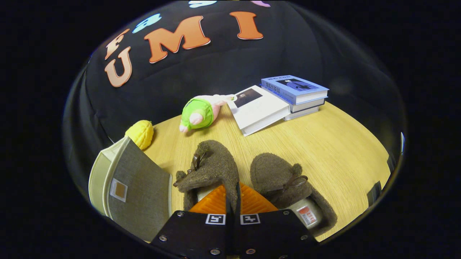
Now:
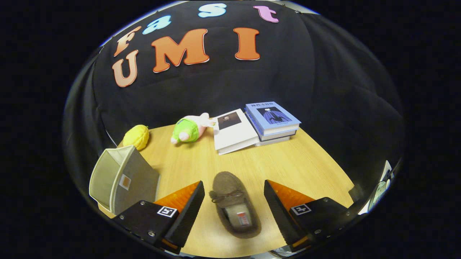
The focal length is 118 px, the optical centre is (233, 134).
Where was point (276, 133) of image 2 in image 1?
[307, 102]
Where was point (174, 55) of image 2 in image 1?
[170, 43]
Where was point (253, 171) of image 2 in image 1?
[293, 149]
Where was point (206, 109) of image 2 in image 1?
[215, 92]
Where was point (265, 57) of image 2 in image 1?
[268, 36]
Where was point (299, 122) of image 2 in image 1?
[326, 89]
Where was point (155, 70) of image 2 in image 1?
[151, 61]
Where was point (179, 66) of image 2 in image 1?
[178, 52]
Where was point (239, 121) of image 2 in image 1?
[259, 95]
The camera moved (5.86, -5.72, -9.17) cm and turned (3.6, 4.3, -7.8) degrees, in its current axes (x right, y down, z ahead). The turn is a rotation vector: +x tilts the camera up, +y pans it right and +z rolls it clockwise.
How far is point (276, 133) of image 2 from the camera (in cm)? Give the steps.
Match in image 1: (307, 102)
Lens distortion: too large to triangulate
Depth ~ 41.4 cm
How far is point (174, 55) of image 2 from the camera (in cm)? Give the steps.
Match in image 1: (170, 43)
Lens distortion: too large to triangulate
Depth ~ 48.7 cm
